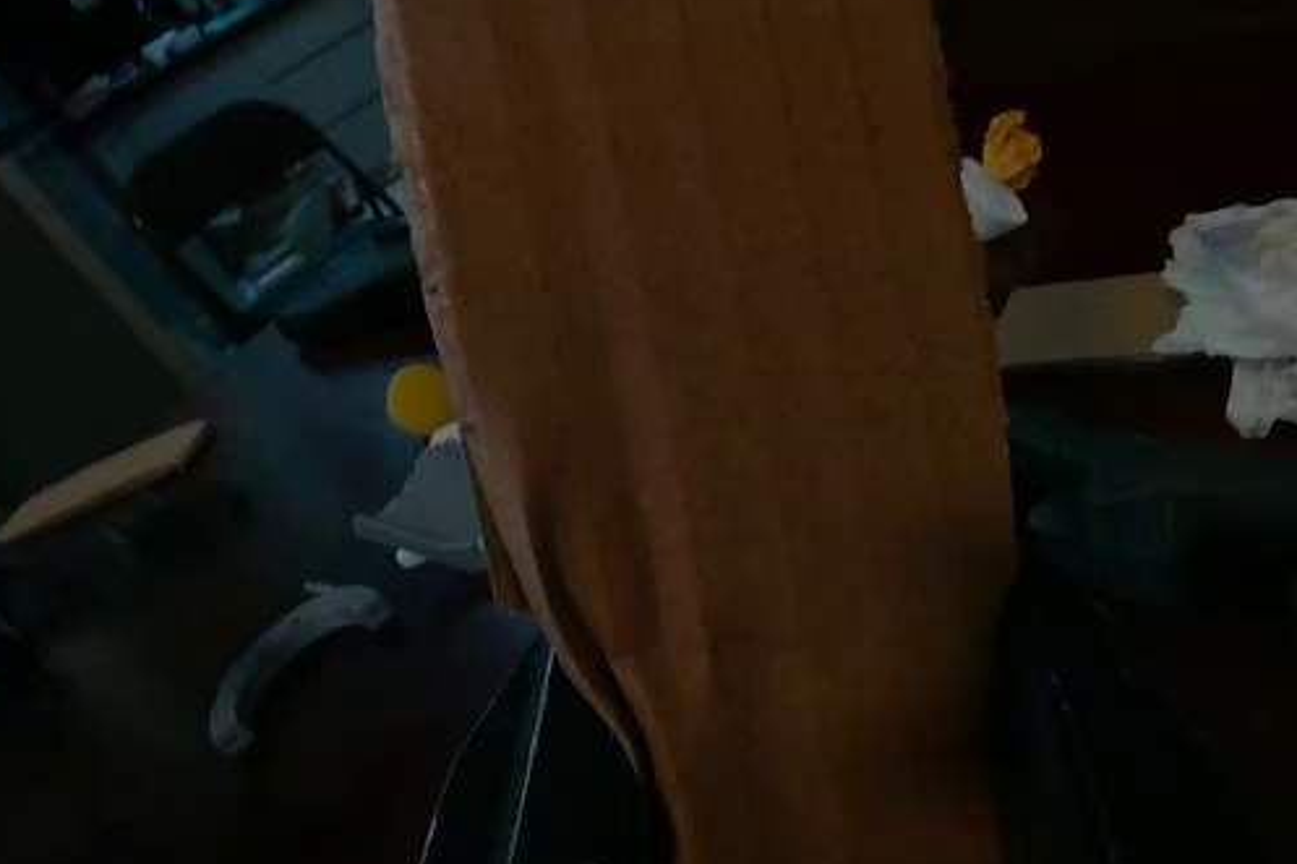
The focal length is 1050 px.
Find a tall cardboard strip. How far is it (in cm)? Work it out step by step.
Pixel: (661, 77)
Opposite edges: (469, 444), (990, 344)
Span in pixels = √((990 − 469)² + (444 − 344)²) = 531 px
Real span ≈ 4.0 cm
Distance from the camera = focal length × real span ÷ span in pixels = 1050 × 4.0 ÷ 531 = 7.9 cm
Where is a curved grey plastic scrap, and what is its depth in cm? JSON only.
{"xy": [332, 612], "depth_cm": 36.5}
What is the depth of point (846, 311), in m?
0.079
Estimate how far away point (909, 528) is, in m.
0.081
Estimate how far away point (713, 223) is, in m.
0.077
